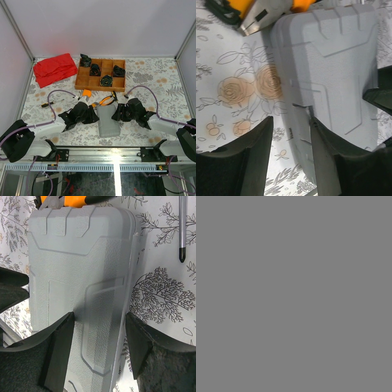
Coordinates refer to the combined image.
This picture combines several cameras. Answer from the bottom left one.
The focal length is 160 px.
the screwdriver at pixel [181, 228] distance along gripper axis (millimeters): 41
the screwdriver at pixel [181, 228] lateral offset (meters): 0.065 to the right
